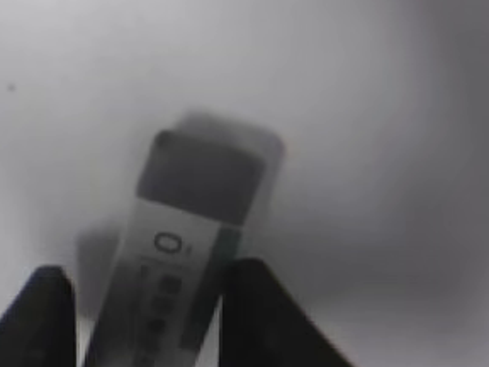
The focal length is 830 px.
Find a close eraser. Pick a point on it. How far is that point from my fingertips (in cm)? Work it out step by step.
Where the fingertips would meet: at (150, 327), depth ≈ 12.1 cm
Close eraser: at (167, 306), depth ≈ 11.5 cm
Forward = object depth - fingertip depth = 11.5 - 12.1 = -0.6 cm
Right of the fingertips ≈ 0.2 cm
Down from the fingertips ≈ -0.4 cm
Straight-line distance = √(forward² + right² + down²) = √((-0.6)² + 0.2² + (-0.4)²) = 0.7 cm
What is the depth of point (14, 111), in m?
0.12
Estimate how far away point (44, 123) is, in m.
0.12
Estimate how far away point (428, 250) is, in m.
0.12
